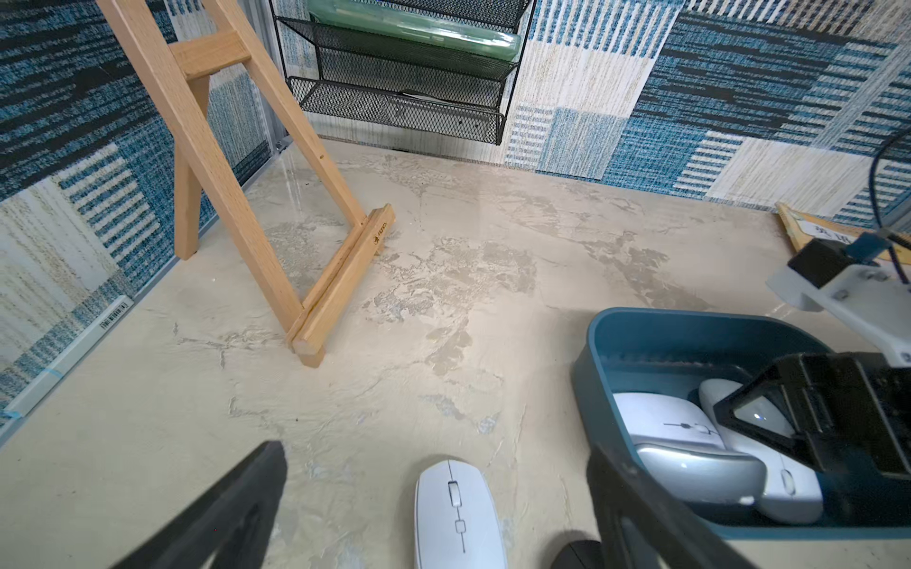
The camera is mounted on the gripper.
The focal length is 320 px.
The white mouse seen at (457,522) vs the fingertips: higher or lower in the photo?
The white mouse seen at (457,522) is lower in the photo.
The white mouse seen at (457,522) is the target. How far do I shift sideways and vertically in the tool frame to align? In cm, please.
The gripper should go 1.0 centimetres right and 13.6 centimetres down.
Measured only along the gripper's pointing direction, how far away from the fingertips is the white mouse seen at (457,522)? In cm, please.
About 5.3 centimetres.
